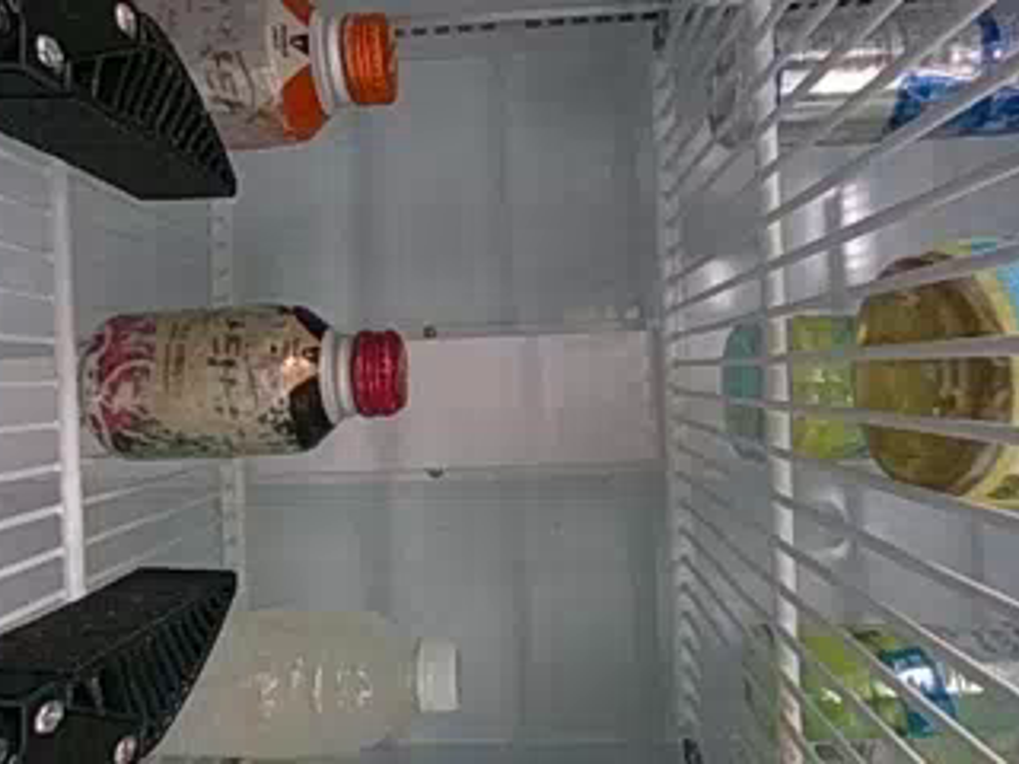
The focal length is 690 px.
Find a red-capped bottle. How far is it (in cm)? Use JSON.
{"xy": [237, 380], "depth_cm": 27.6}
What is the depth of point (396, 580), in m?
0.456
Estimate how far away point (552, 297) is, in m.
0.448
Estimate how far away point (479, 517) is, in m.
0.453
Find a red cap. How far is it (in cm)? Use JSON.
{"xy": [377, 345], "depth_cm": 29.1}
